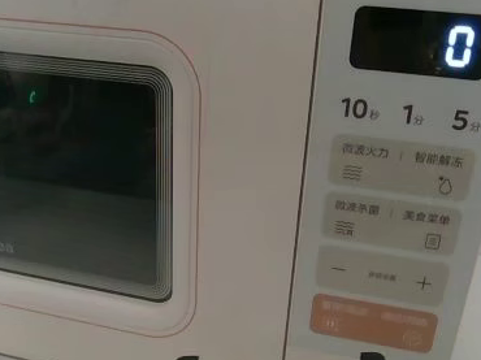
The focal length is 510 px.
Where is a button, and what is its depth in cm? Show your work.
Pixel: (414, 168)
Edges: (331, 157), (471, 176)
Apparent span = √((471 - 331)² + (176 - 157)²) = 141 px
True span ≈ 5.8 cm
Distance from the camera = focal length · true span / apparent span = 510 · 5.8 / 141 = 21.0 cm
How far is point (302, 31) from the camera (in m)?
0.21
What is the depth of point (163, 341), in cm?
28.3
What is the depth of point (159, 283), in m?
0.27
